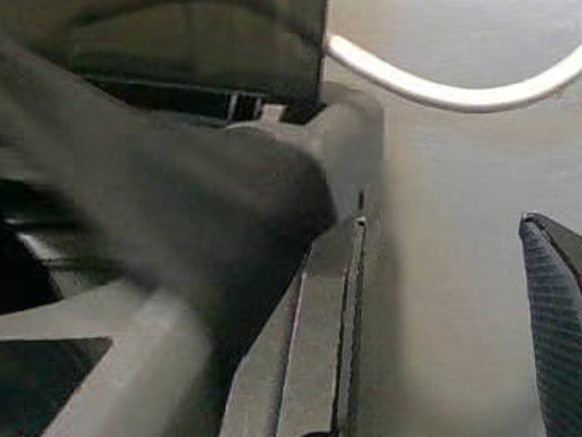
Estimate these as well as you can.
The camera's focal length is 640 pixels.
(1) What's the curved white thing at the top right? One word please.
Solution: Cable
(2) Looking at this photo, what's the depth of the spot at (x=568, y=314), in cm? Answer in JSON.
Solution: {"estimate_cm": 8.4}
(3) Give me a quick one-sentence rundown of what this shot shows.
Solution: A blurry close-up of grey and black parts on the left beside a pale plain surface, with a white cable curving across the top right and a dark ridged gripper finger at the right edge.
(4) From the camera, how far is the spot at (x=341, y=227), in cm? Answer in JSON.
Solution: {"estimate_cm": 10.5}
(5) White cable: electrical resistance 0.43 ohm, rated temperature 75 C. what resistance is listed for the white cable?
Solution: 0.43 ohm
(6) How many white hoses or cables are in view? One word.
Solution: One
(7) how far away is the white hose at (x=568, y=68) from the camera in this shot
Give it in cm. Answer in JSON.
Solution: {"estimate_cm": 42.8}
